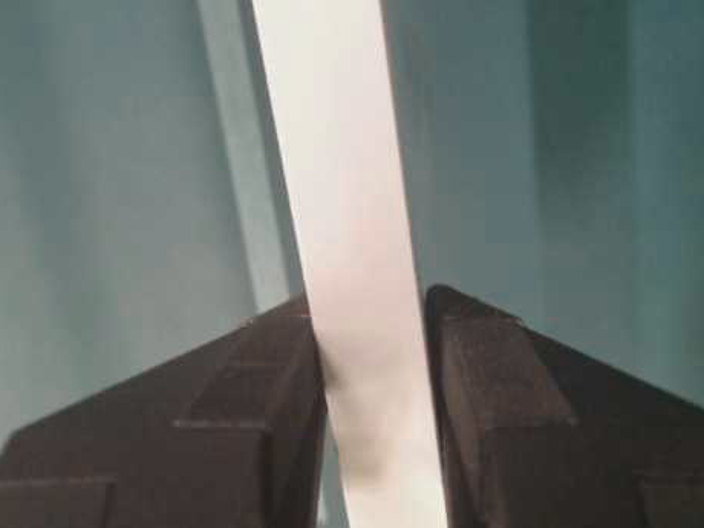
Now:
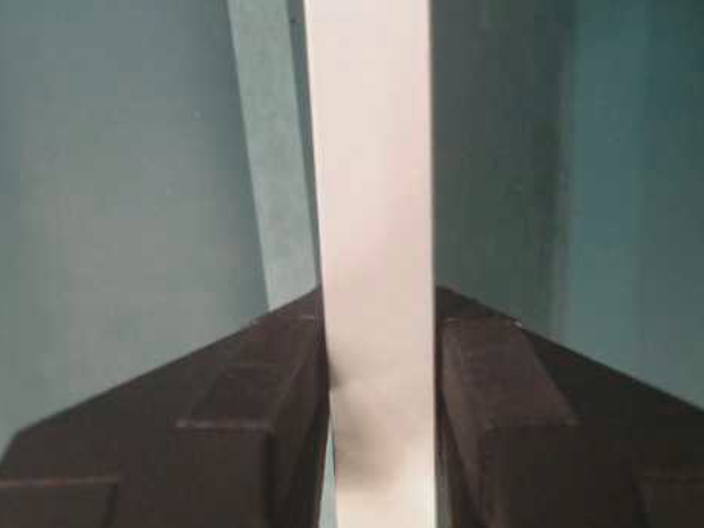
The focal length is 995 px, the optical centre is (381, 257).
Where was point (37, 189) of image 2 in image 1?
[59, 86]
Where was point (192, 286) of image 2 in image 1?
[170, 151]
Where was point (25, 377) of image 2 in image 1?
[56, 228]
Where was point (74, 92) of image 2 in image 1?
[81, 15]
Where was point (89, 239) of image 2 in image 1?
[96, 121]
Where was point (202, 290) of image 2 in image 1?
[178, 153]
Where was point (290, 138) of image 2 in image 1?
[230, 37]
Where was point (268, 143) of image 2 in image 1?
[215, 42]
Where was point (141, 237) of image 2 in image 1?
[132, 117]
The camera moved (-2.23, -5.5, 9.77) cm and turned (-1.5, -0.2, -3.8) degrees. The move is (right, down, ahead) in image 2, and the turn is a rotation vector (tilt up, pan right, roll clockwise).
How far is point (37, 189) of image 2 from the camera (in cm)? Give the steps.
Match in image 1: (59, 86)
Lens distortion: small
Without the rotation = (59, 86) rotated by (1.5, 0.2, 3.8) degrees = (74, 38)
Parallax in y = 38 - 189 = -151 px
Pixels from centre = 38 - 257 = -219 px
Depth = (focal length × move down - pixels from centre × move ahead) / parallax = (995 × (-5.5) - (-219) × 9.77) / (-151) = (-5472.5 - (-2139.63)) / (-151) = -3332.87 / (-151) = 22.1 cm
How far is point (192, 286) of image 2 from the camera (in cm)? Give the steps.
Match in image 1: (170, 151)
Lens distortion: small
Without the rotation = (170, 151) rotated by (1.5, 0.2, 3.8) degrees = (181, 111)
Parallax in y = 111 - 286 = -175 px
Pixels from centre = 111 - 257 = -146 px
Depth = (focal length × move down - pixels from centre × move ahead) / parallax = (995 × (-5.5) - (-146) × 9.77) / (-175) = (-5472.5 - (-1426.42)) / (-175) = -4046.08 / (-175) = 23.1 cm
